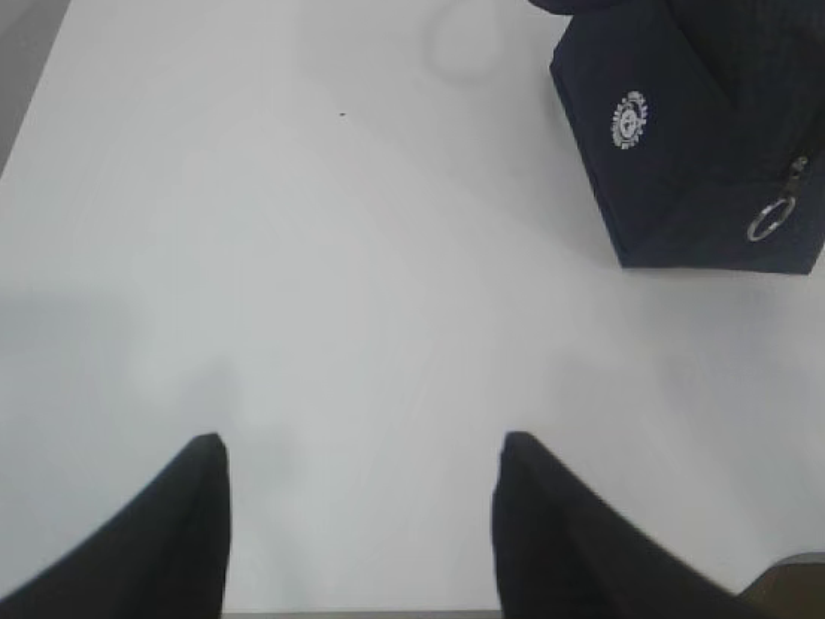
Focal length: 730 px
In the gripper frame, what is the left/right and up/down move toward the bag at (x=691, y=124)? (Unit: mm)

Right: 159 millimetres, up: 26 millimetres.

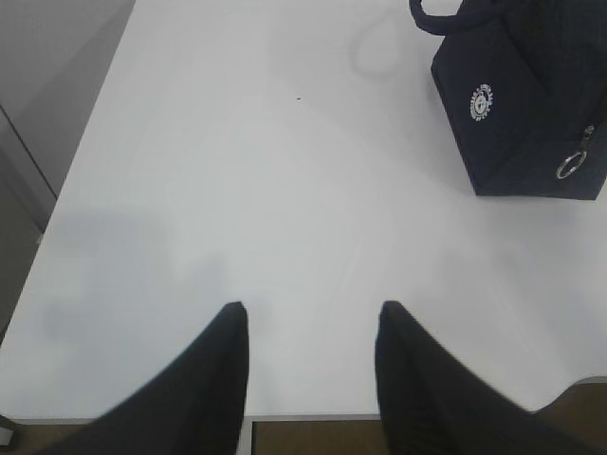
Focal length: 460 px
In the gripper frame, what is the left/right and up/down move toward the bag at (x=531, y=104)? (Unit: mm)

Right: 161 millimetres, up: 28 millimetres.

